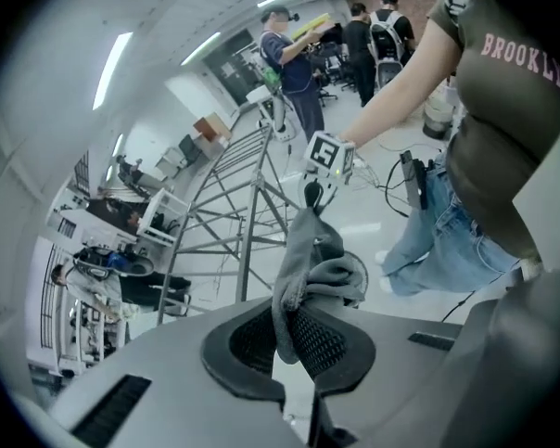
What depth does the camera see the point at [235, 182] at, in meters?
2.37 meters
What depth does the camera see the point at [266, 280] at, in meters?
1.30 meters
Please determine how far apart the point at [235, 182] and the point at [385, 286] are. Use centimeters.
250 centimeters
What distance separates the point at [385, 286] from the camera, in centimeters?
83 centimeters
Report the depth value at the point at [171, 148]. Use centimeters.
333 centimeters
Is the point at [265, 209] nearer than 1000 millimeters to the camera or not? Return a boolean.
false
